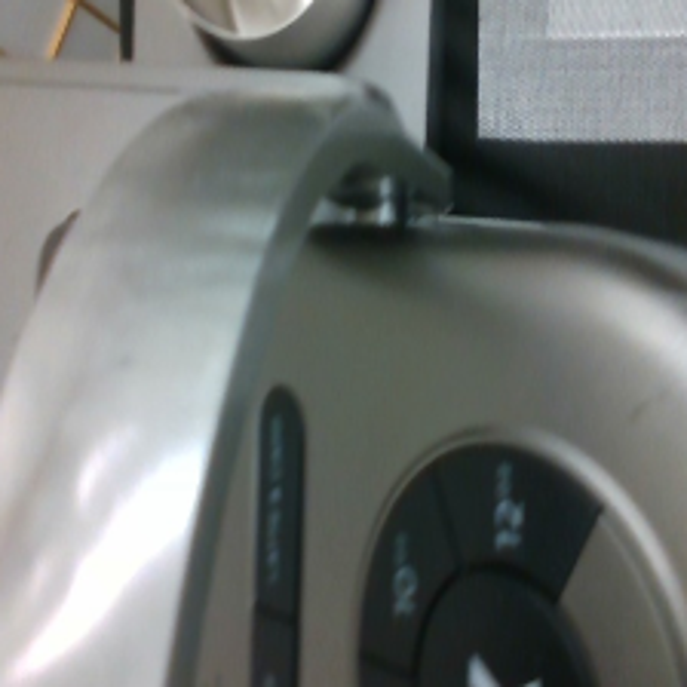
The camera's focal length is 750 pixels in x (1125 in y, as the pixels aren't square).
Q1. What is the distance between pixel [611, 197] and pixel [464, 142], measured point to point?
Options: 2 inches | 4 inches
A1. 4 inches

Q2. What is the distance between pixel [605, 115] and pixel [464, 72], measured point to point?
Options: 22 inches | 6 inches | 12 inches | 3 inches
A2. 3 inches

Q3. What is the distance between pixel [614, 124] and pixel [657, 118], measured point to point? No need to be exact.
A3. 1 inch

Q4. Can you tell how far pixel [657, 118] is from the camera?
Options: 29 inches | 46 inches | 18 inches
A4. 18 inches

Q5. What's the range from the camera to pixel [464, 142]?
Options: 13 inches | 18 inches
A5. 18 inches

Q6. How far does the camera sit from pixel [605, 115]?
Options: 80 inches | 18 inches | 49 inches | 29 inches
A6. 18 inches

Q7. If I'm looking through this camera, how far away is pixel [575, 41]?
Options: 8 inches | 18 inches | 2 inches | 4 inches
A7. 18 inches

Q8. Guess how far pixel [464, 72] is from the lens.
Options: 18 inches | 38 inches | 81 inches
A8. 18 inches

